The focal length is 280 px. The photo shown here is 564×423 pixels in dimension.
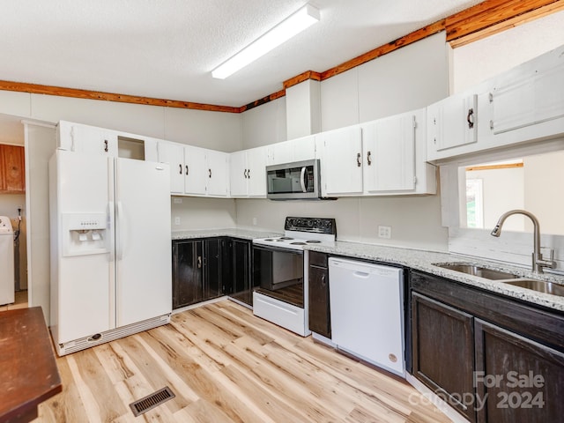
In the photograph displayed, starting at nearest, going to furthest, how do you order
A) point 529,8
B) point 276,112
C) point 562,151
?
1. point 562,151
2. point 529,8
3. point 276,112

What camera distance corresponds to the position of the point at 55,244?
2.67 metres

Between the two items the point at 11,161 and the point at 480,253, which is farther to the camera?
the point at 11,161

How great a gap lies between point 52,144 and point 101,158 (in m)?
1.15

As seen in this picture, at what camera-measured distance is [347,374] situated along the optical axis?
2.26 meters

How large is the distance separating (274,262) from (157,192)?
4.88ft

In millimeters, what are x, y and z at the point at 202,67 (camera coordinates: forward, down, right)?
(3043, -1552, -859)

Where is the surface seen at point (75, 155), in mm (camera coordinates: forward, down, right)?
(2559, -507, -1872)

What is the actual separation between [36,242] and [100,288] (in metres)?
1.23

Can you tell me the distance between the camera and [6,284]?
3.85 metres

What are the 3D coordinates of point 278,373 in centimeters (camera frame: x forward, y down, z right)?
(229, 131, -2)

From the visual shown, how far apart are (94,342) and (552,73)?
3.97 m

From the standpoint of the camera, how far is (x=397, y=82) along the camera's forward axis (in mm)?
2734

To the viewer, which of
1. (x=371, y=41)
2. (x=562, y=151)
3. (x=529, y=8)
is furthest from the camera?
(x=371, y=41)

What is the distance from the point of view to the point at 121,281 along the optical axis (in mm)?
2820

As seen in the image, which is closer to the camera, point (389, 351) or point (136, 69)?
point (389, 351)

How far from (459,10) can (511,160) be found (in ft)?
4.20

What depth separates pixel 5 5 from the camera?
1973 mm

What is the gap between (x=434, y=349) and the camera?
6.01 ft

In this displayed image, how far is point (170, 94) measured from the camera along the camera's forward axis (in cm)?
379

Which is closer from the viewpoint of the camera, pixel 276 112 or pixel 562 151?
pixel 562 151

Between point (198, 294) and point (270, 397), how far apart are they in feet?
6.33

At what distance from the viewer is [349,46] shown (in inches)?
110
